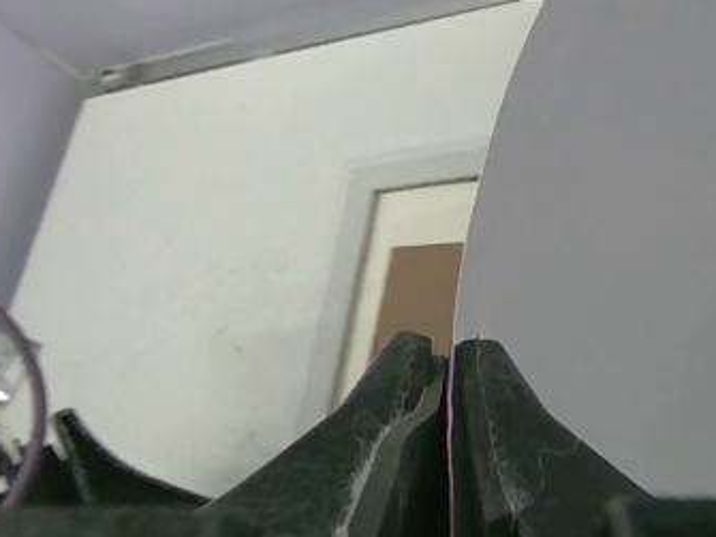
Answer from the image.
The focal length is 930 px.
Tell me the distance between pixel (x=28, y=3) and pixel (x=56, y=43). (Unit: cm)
6.8

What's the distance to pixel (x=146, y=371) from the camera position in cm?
81.3

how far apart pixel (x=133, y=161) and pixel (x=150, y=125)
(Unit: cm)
4.3

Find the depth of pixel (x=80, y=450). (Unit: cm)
49.6

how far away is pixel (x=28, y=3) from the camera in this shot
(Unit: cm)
98.3

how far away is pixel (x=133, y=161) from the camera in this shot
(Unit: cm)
95.7

